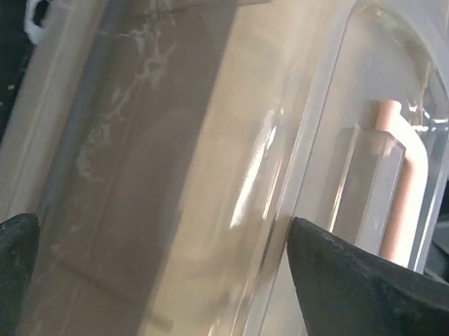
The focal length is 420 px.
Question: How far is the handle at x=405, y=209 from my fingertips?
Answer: That's about 13 cm.

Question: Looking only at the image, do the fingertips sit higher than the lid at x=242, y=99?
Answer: No.

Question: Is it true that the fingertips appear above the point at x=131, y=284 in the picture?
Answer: Yes.

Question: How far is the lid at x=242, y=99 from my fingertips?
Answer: That's about 5 cm.

